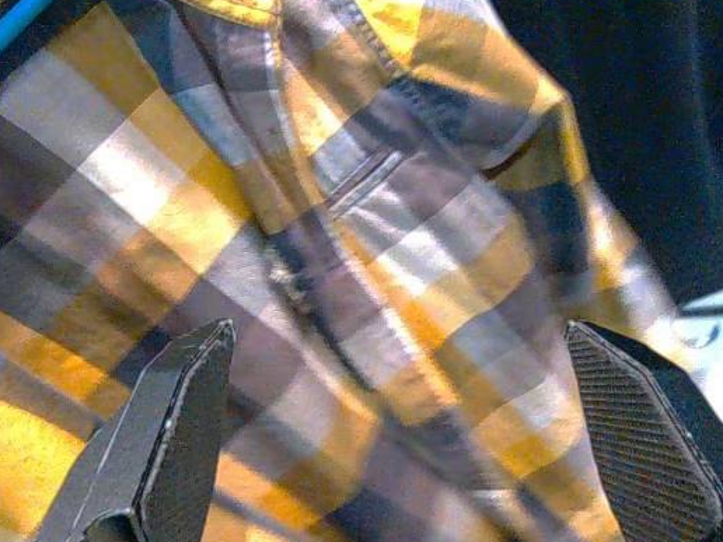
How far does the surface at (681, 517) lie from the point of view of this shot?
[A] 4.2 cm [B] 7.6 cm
B

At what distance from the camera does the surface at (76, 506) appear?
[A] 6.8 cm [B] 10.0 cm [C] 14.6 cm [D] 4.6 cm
A

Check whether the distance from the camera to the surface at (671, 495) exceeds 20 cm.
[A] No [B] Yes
A

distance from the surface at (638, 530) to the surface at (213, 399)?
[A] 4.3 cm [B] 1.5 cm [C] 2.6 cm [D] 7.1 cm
D

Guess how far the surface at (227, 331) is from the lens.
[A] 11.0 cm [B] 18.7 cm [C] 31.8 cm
A

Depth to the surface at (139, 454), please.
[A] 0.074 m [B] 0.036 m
A

